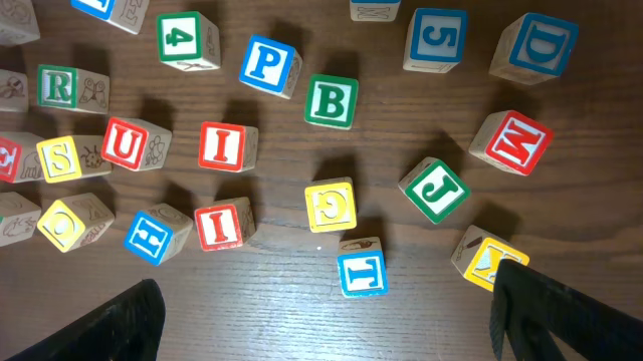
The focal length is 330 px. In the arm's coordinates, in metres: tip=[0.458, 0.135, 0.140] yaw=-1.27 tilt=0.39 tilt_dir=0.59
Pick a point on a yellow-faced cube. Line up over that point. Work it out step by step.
Yellow-faced cube: at (329, 194)
Going straight down, the gripper lands at: (339, 223)
Offset right in the picture ~ -0.007 m
Offset up in the picture ~ 0.019 m
Picture right, in the arm's axes = (cos(yaw), sin(yaw)) = (cos(-1.27), sin(-1.27)) = (0.296, -0.955)
Picture up, in the arm's axes = (-sin(yaw), cos(yaw)) = (0.955, 0.296)
Move = offset right * picture right + offset up * picture up = -0.007 * (0.296, -0.955) + 0.019 * (0.955, 0.296) = (0.016, 0.012) m
Goal = tip + move = (0.458, 0.135) + (0.016, 0.012) = (0.474, 0.147) m
Length of the move = sqrt(0.016**2 + 0.012**2) = 0.02000 m
Lined up before moving (within 0.02 m)? 0.02000 >= 0.02, so no
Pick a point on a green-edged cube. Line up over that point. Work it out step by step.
Green-edged cube: at (332, 101)
Going straight down, the gripper lands at: (339, 223)
Offset right in the picture ~ -0.005 m
Offset up in the picture ~ 0.077 m
Picture right, in the arm's axes = (cos(yaw), sin(yaw)) = (cos(-1.27), sin(-1.27)) = (0.296, -0.955)
Picture up, in the arm's axes = (-sin(yaw), cos(yaw)) = (0.955, 0.296)
Move = offset right * picture right + offset up * picture up = -0.005 * (0.296, -0.955) + 0.077 * (0.955, 0.296) = (0.072, 0.028) m
Goal = tip + move = (0.458, 0.135) + (0.072, 0.028) = (0.530, 0.163) m
Length of the move = sqrt(0.072**2 + 0.028**2) = 0.077 m
Lined up before moving (within 0.02 m)? 0.077 >= 0.02, so no
